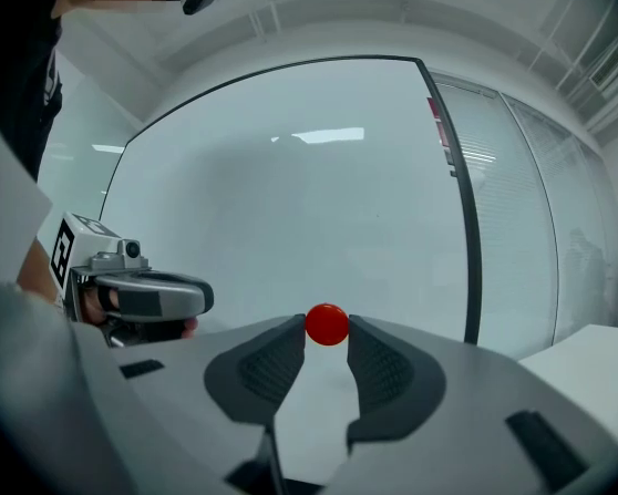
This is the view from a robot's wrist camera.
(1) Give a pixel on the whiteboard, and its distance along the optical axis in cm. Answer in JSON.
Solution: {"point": [302, 206], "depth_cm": 22.7}
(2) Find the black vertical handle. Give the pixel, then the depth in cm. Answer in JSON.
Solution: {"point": null, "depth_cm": null}
